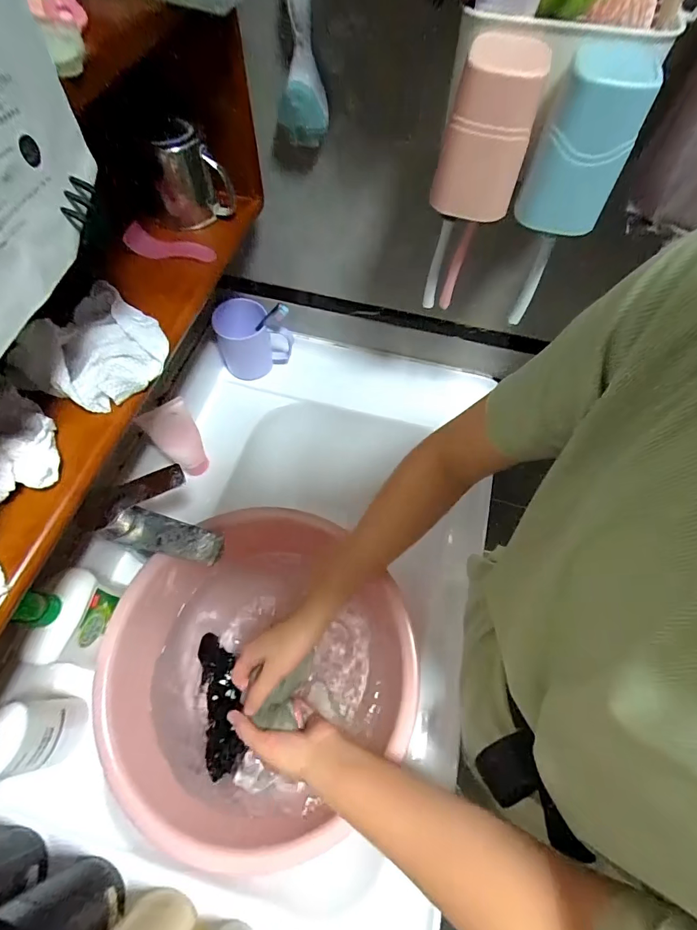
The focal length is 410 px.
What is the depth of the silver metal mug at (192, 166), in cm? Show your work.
Endpoints: (167, 117), (208, 226)
Physical size ≈ 12.1 cm
Apparent size = sqrt((208 - 167)^2 + (226 - 117)^2) = 116 px
Distance = focal length * physical size / apparent size = 410 * 12.1 / 116 = 42.8 cm
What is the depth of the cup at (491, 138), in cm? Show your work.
Endpoints: (518, 33), (464, 221)
Physical size ≈ 14.5 cm
Apparent size = sqrt((518 - 464)^2 + (221 - 33)^2) = 196 px
Distance = focal length * physical size / apparent size = 410 * 14.5 / 196 = 30.3 cm
